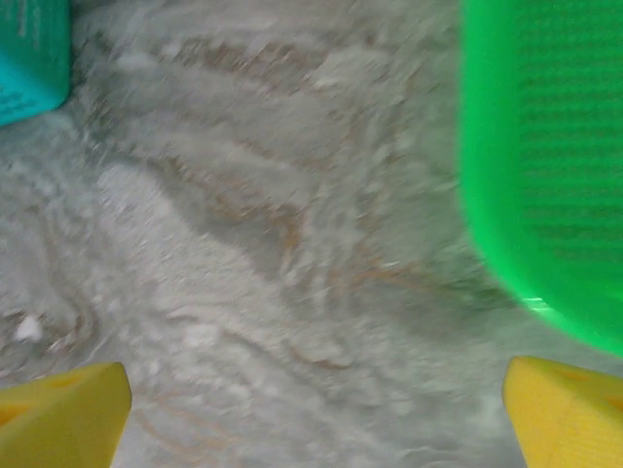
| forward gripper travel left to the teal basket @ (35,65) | 0.23m |
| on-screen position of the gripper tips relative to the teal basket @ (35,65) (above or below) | Below |
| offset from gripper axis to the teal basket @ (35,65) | Left 0.20m and up 0.07m |
